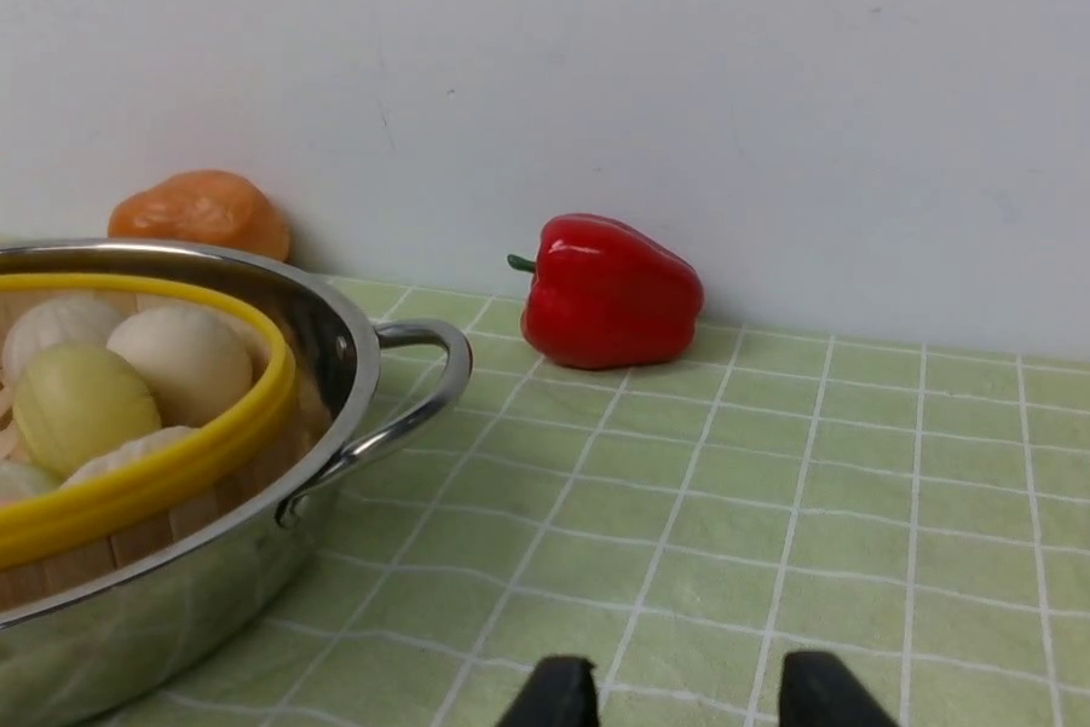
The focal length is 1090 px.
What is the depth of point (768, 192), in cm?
56.8
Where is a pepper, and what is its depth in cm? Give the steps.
Location: (616, 294)
Endpoints: (528, 299), (698, 278)
Size in pixels = √((698 - 528)² + (299 - 278)²) = 171 px
Physical size ≈ 8.7 cm
Distance from the camera = focal length × physical size / size in pixels = 1090 × 8.7 / 171 = 55.5 cm
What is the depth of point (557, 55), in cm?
55.2
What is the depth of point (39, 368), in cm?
37.9
